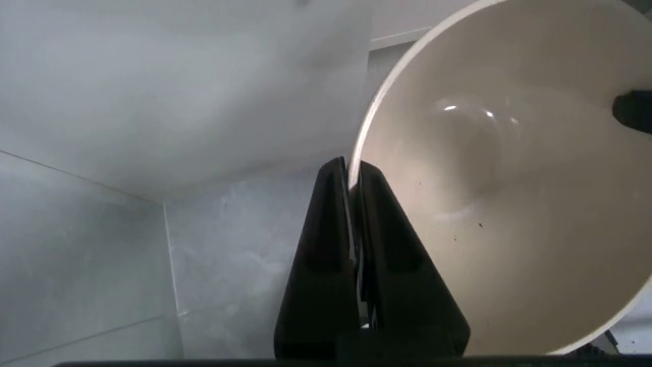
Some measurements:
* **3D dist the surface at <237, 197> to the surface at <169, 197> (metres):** 0.139
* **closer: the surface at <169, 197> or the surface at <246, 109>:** surface at <246, 109>
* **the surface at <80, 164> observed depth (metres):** 0.414
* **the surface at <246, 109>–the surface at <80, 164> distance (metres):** 0.224
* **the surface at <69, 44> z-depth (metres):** 0.231
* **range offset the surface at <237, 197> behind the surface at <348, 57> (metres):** 0.388
